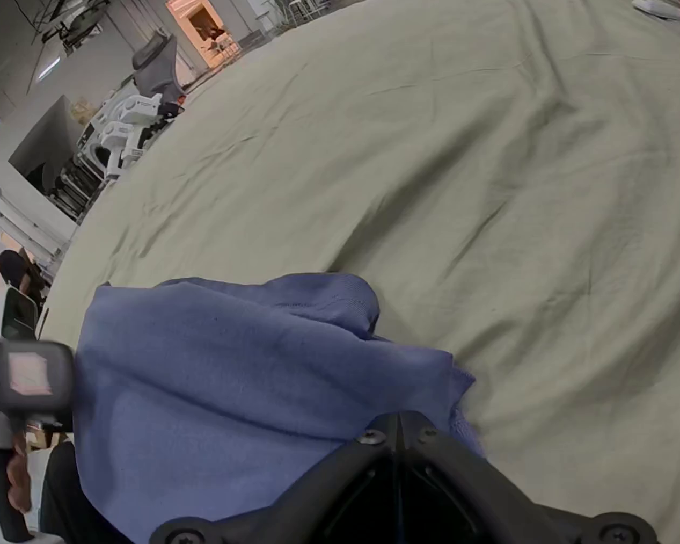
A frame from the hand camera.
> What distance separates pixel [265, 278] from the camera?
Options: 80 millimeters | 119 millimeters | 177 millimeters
177 millimeters
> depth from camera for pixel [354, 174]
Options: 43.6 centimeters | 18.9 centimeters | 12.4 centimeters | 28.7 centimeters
18.9 centimeters
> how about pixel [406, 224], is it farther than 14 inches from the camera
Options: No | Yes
No
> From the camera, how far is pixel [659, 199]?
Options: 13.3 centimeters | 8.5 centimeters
8.5 centimeters
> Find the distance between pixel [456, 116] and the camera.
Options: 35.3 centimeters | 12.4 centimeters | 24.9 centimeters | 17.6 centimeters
17.6 centimeters
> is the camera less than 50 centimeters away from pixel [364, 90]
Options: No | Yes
Yes
